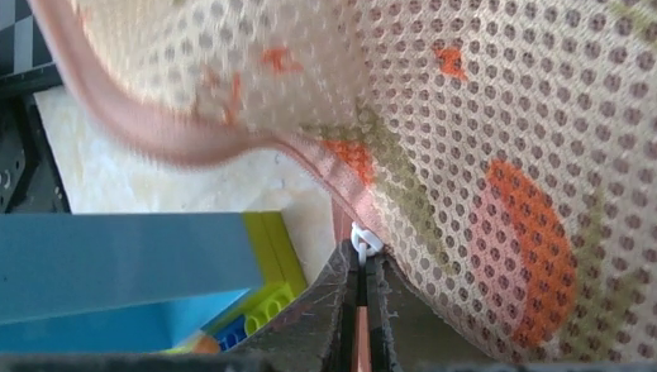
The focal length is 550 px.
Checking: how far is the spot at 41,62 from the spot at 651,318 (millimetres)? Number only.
386
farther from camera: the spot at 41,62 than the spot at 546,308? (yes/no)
Yes.
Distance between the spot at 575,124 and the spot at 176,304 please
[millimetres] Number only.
187
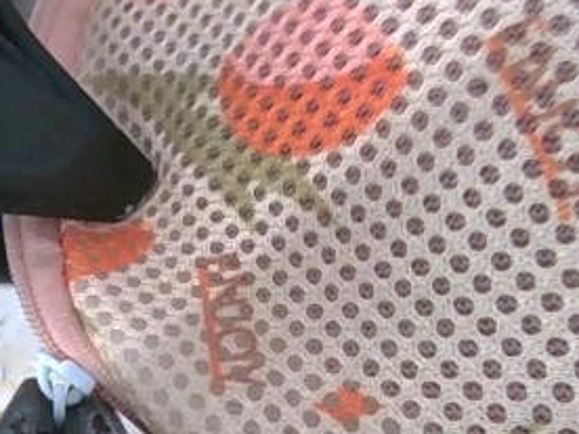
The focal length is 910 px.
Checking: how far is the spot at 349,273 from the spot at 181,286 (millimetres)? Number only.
22
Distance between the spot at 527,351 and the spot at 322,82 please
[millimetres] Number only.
40
